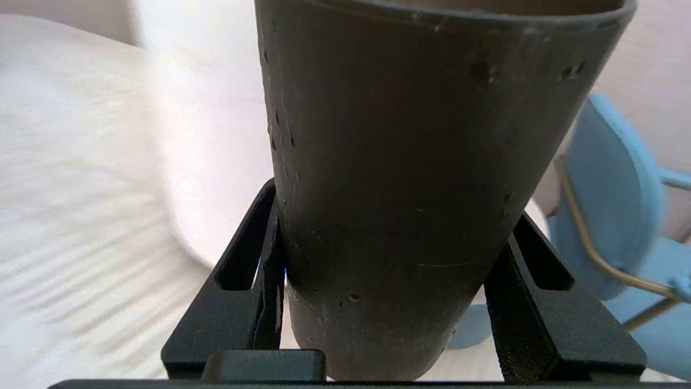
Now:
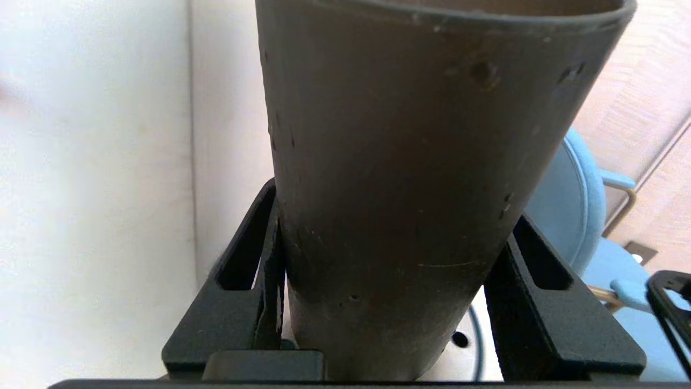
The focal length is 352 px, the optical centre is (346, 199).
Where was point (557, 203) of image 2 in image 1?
[616, 202]
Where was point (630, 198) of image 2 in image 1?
out of view
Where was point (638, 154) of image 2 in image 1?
out of view
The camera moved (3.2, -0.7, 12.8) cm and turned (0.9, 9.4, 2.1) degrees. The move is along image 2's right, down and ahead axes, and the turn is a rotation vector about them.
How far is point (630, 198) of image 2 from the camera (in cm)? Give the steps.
Same point in image 1: out of view, so can't triangulate
Depth by eye ~ 106.3 cm
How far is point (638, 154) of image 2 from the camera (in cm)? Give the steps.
Same point in image 1: out of view, so can't triangulate
Depth by eye ~ 103.7 cm
